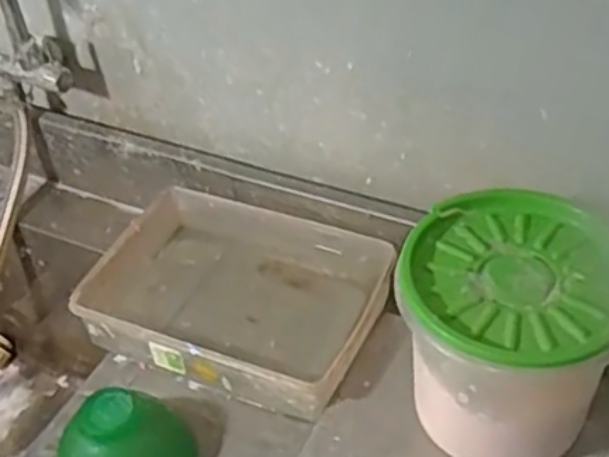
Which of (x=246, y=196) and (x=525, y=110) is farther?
(x=246, y=196)

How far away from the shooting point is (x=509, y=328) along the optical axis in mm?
570

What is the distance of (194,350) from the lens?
0.729 metres

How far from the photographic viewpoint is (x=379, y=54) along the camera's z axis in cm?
71.6

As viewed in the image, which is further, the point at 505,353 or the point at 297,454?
the point at 297,454

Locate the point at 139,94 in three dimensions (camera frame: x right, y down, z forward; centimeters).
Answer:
(-18.1, -14.7, 90.2)

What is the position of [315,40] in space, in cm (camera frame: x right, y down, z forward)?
(1.0, -17.1, 74.2)

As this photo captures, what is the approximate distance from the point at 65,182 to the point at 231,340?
35.1 cm

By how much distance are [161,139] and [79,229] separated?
138 mm

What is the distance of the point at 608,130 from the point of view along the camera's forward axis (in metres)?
0.702

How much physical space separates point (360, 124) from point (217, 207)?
189mm

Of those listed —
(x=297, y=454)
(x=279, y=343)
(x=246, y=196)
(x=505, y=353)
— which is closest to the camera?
(x=505, y=353)

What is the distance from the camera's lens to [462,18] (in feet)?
2.233

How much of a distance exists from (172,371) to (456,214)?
0.320m

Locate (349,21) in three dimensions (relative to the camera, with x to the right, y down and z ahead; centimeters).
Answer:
(3.9, -17.9, 70.8)

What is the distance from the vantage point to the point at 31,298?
1.164 metres

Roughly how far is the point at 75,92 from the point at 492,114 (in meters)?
0.487

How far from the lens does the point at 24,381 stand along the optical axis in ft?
3.803

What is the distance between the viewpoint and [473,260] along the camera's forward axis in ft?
2.047

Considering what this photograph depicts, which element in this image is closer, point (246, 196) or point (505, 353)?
point (505, 353)

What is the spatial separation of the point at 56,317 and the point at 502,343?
782 millimetres

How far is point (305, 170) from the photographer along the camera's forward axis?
871 mm

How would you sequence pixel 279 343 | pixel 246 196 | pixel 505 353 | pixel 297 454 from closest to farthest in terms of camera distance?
pixel 505 353
pixel 297 454
pixel 279 343
pixel 246 196
